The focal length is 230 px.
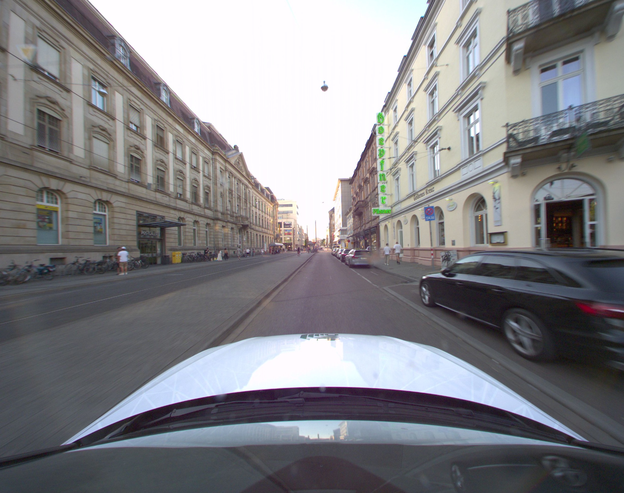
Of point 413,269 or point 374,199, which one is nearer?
point 413,269

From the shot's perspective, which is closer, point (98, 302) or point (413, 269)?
point (98, 302)

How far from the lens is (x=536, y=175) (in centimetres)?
855

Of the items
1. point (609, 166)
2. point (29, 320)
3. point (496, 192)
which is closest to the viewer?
point (29, 320)

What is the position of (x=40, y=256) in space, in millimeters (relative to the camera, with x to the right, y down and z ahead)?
(-16210, 682, 13730)

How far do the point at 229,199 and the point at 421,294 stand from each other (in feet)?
136

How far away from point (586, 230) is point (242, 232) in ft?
153

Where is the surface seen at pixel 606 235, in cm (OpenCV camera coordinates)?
(939, -31, 756)

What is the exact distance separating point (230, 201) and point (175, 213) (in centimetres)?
1655

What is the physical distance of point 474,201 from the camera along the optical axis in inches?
456

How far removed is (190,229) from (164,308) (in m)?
27.9

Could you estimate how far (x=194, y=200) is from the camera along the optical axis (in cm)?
3204

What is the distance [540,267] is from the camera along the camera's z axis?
302 centimetres

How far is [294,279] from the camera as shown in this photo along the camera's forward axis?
1158cm

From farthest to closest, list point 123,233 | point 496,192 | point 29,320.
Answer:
point 123,233 → point 496,192 → point 29,320

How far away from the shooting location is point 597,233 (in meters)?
7.91

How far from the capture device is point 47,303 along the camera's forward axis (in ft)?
23.0

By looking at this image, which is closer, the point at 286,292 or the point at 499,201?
the point at 286,292

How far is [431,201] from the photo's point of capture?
15.3 metres

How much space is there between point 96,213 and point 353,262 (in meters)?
20.1

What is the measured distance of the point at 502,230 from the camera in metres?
9.38

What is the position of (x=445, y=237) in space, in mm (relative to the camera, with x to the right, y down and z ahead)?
(7500, -418, 13572)

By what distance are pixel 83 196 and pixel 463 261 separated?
23241mm
